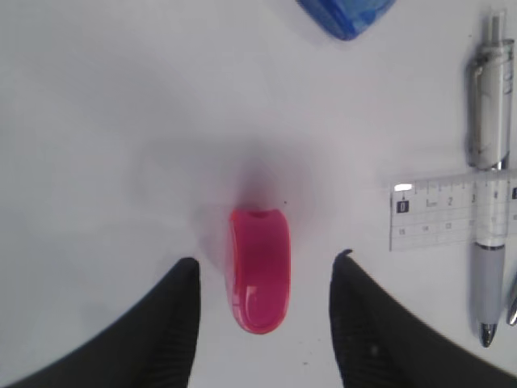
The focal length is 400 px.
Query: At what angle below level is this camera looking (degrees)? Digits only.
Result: 70
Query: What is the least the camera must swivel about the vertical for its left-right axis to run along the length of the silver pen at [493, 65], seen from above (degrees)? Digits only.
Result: 83
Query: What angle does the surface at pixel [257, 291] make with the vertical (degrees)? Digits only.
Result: 78
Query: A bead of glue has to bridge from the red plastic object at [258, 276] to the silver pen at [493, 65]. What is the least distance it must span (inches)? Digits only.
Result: 3.3
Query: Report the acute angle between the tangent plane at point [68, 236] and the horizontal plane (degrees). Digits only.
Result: 0
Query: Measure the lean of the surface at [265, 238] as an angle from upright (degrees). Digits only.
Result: 35
